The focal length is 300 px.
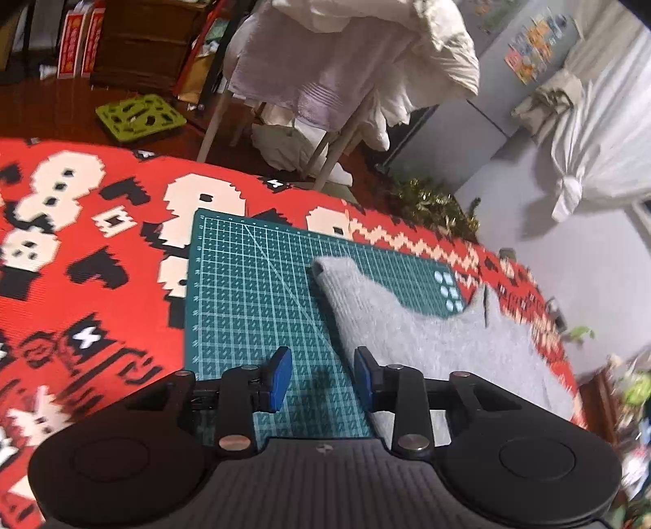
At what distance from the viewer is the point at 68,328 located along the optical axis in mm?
127

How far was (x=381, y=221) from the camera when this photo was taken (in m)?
0.344

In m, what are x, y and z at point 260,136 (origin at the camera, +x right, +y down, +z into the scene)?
(-0.273, -0.618, 1.145)

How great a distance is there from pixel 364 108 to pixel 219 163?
610 millimetres

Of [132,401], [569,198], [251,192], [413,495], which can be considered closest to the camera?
[413,495]

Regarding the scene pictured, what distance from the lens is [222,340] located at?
0.580 ft

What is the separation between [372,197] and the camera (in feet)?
4.525

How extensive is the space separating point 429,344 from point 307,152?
1127mm

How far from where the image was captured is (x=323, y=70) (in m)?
0.535

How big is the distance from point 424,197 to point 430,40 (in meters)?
1.076

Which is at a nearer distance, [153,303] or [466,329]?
[153,303]

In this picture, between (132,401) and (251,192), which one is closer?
(132,401)

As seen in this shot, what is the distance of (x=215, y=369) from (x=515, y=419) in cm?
15.5

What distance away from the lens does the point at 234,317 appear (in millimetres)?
190

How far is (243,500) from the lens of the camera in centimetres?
4.4

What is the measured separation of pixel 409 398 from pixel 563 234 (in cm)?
155.2

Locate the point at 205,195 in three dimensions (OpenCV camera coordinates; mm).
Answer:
(-102, -75, 235)

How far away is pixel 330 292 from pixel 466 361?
6.09 inches

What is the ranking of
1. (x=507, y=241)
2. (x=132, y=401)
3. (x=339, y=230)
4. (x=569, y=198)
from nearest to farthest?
(x=132, y=401)
(x=339, y=230)
(x=569, y=198)
(x=507, y=241)

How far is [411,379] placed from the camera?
0.095 meters

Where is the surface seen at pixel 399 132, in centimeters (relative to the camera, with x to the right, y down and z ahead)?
(38.2, -77.3, 138.3)

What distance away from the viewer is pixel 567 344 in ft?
3.375

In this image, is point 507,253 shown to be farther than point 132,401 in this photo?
Yes
